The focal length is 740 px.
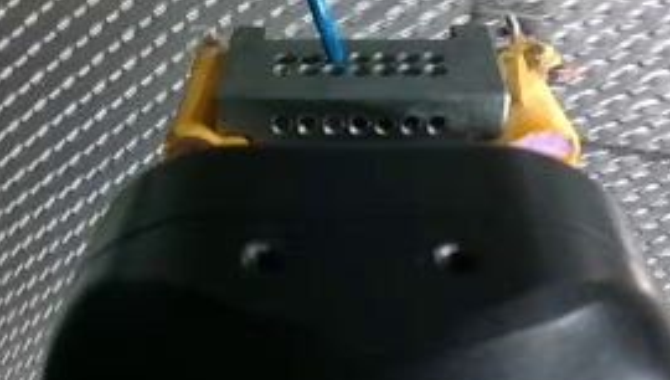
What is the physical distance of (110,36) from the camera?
0.464m

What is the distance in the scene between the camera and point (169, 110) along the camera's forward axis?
0.492 metres

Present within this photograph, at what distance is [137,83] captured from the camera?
482mm

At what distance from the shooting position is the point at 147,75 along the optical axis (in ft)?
1.569

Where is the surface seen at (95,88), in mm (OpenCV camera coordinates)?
(-157, -67, 486)

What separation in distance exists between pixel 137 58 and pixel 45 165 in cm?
11.4

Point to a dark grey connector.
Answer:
[363,90]

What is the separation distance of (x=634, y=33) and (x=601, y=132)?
6.9cm

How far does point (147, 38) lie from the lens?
463 millimetres

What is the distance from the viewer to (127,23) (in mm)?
459

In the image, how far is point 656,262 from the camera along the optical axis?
53.7 cm

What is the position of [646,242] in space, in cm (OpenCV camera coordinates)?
(22.0, 3.7, 52.9)

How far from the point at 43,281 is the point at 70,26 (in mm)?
222

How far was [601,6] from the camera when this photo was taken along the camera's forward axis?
437 mm

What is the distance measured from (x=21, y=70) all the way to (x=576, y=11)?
351 mm
